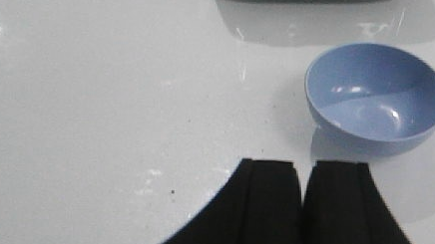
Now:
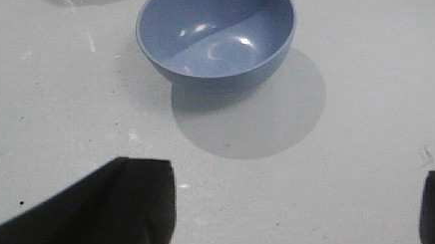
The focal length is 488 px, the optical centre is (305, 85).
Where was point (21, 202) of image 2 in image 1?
[172, 191]
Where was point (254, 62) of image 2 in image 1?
[397, 134]
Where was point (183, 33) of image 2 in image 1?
[340, 89]
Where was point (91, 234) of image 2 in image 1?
on the gripper
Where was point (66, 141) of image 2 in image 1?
[219, 152]
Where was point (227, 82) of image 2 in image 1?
[373, 144]
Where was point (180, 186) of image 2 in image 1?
hidden
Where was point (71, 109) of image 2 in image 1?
[229, 126]
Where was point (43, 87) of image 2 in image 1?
[211, 101]
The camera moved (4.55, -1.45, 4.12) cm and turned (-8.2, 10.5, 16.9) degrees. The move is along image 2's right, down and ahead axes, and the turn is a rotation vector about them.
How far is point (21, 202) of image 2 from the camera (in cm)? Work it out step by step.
Same point in image 1: (172, 191)
Lens distortion: small
Without the rotation = (172, 191) rotated by (8.2, -10.5, -16.9) degrees = (105, 173)
Disparity in x = 105 − 21 = 84 px
Pixels from centre = 105 − 305 = -200 px
Depth = (focal length × move right − pixels from centre × move ahead) / disparity = (488 × 4.55 − (-200) × 4.12) / 84 = (2220.4 − (-824)) / 84 = 3044.4 / 84 = 36.2 cm
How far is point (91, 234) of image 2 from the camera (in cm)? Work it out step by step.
Same point in image 1: it moves with the camera, so can't triangulate
Depth ≈ 8.5 cm
